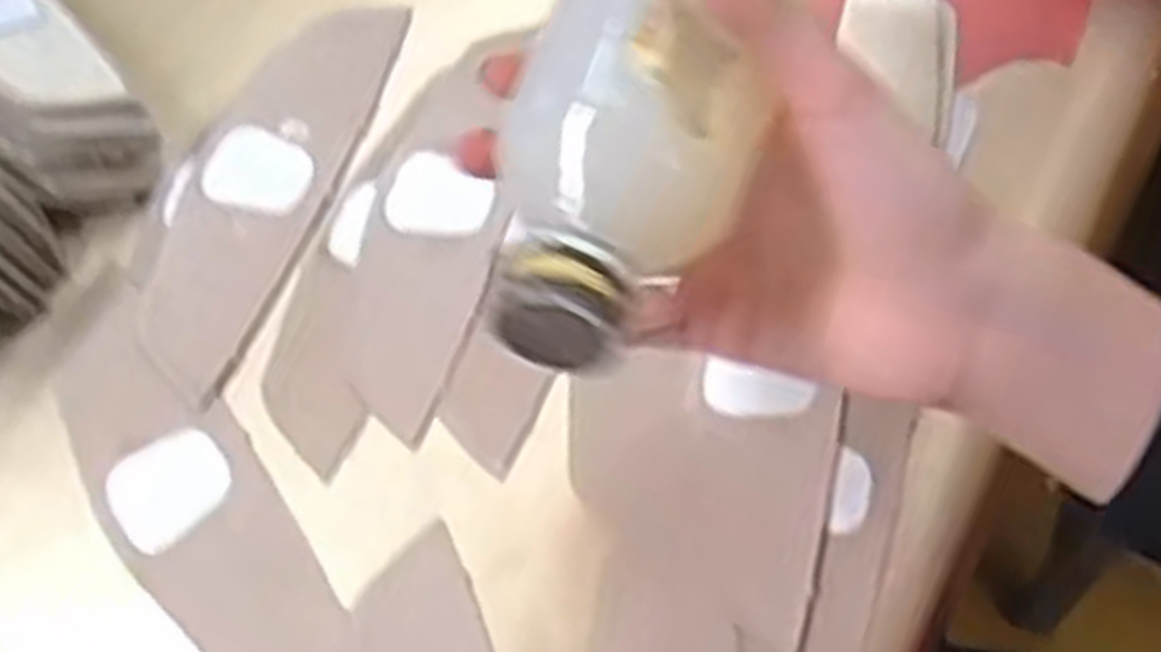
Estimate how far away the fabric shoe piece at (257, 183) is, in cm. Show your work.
Edges: (404, 8), (180, 391)
Real span ≈ 17.3 cm
Span in the image = √((404 − 180)² + (391 − 8)²) = 444 px
Focal length ≈ 1360 px
Depth = focal length × real span ÷ span in the image = 1360 × 17.3 ÷ 444 = 53.0 cm
